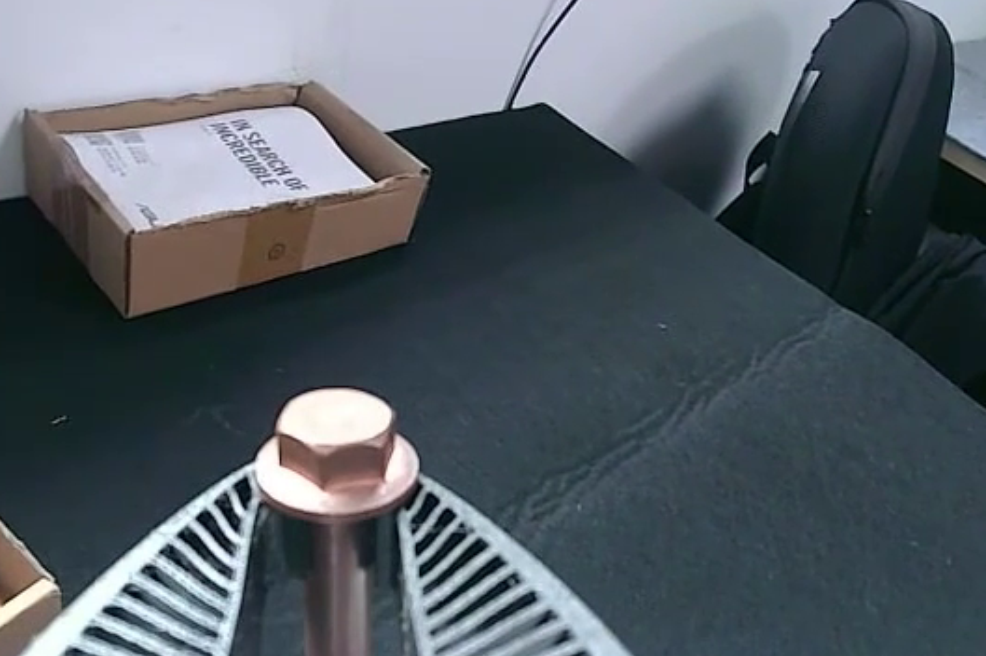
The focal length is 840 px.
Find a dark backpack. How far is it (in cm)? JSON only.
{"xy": [835, 202], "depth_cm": 81.0}
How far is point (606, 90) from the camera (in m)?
0.782
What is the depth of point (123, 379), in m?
0.372
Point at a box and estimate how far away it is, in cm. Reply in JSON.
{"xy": [202, 258], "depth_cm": 41.8}
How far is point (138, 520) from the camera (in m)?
0.321
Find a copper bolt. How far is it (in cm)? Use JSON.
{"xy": [334, 468], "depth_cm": 11.6}
